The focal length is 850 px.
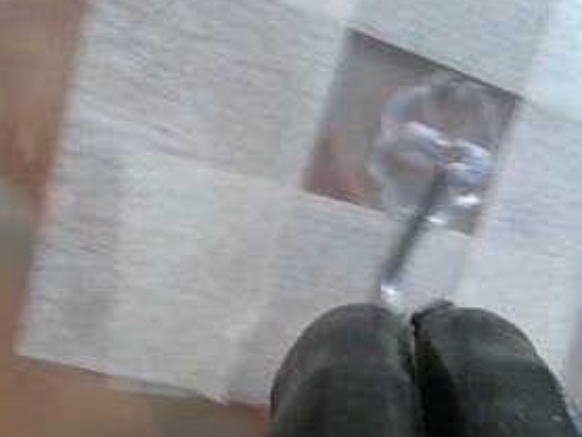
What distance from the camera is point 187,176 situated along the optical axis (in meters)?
0.113

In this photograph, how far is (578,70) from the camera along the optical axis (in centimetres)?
14.1

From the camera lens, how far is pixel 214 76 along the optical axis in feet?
0.368

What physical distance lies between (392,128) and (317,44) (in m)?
0.018

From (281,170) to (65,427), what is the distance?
0.046 metres

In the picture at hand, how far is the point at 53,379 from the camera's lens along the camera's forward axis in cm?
11.1

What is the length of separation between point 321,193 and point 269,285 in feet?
0.050

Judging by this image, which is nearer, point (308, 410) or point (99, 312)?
point (308, 410)

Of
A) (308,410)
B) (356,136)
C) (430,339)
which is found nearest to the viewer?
(308,410)

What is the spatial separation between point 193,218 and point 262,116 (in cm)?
1.7

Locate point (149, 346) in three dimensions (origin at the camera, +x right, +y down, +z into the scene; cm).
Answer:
(-1.9, 1.8, 11.6)

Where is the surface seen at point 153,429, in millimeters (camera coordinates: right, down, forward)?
(-20, 30, 119)

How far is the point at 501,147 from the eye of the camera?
0.137 metres

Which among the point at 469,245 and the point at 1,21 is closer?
the point at 1,21

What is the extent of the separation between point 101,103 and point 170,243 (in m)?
0.020

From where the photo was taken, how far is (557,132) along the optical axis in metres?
0.142

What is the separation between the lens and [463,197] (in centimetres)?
13.6

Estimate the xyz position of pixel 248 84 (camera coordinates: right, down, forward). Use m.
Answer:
(-0.006, -0.017, 0.114)

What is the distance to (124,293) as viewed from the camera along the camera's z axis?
0.370ft

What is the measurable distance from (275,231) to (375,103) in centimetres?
2.3

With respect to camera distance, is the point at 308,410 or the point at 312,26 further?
the point at 312,26

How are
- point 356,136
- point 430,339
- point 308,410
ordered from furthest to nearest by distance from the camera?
point 356,136 → point 430,339 → point 308,410

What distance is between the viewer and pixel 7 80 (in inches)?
3.95
